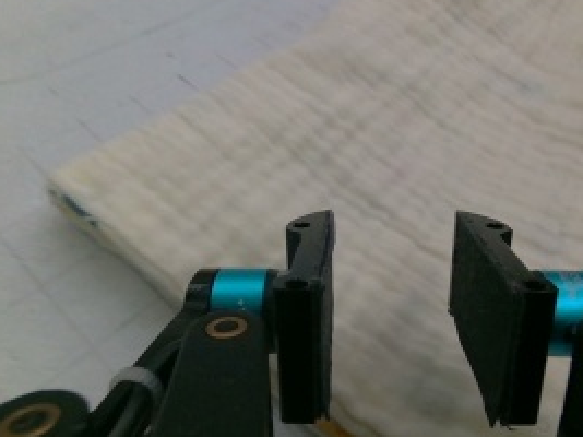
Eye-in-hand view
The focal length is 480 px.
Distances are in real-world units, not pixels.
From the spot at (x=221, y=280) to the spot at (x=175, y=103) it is 114 millimetres.
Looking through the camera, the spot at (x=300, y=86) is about 186 millimetres away.
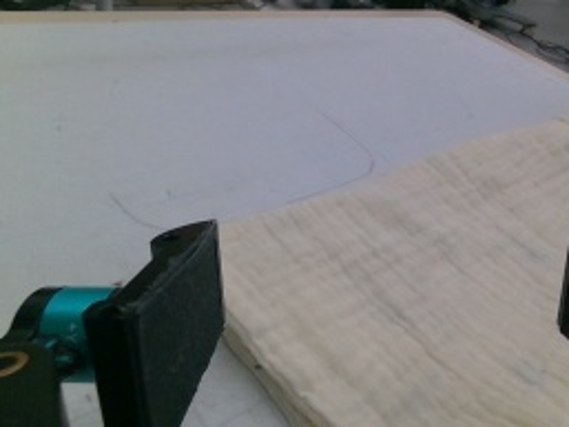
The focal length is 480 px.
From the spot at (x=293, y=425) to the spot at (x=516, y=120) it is 317 millimetres.
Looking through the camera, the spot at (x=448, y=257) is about 222 millimetres away.
